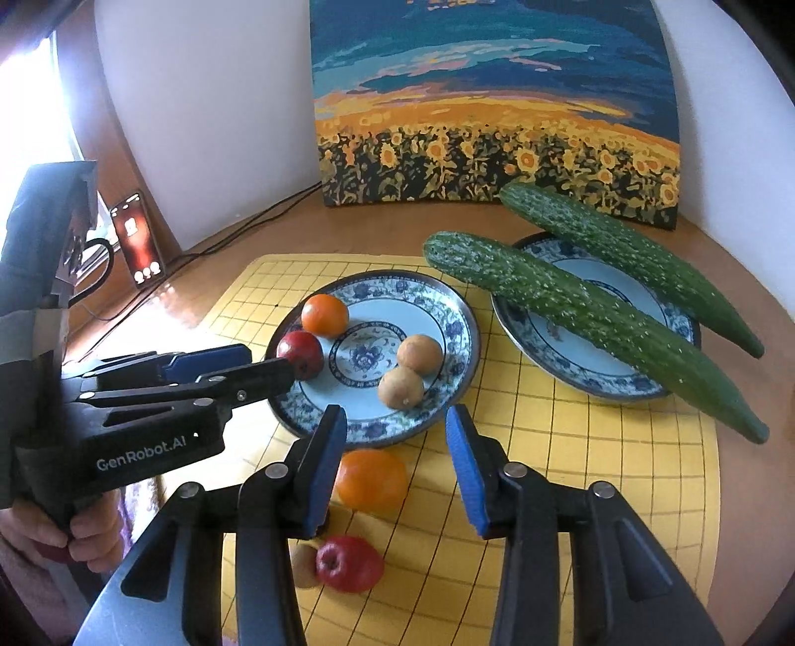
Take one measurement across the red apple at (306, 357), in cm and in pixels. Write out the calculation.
True span ≈ 3.3 cm
Endpoints: (284, 334), (319, 371)
Apparent span = √((319 − 284)² + (371 − 334)²) = 51 px
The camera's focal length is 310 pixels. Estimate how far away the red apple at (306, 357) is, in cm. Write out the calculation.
Distance = focal length × true span / apparent span = 310 × 3.3 / 51 = 20.1 cm
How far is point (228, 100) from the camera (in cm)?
32.1
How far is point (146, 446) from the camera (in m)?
0.06
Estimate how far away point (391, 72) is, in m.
0.28
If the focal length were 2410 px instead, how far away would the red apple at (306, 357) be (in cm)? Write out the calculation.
Distance = focal length × true span / apparent span = 2410 × 3.3 / 51 = 155.9 cm
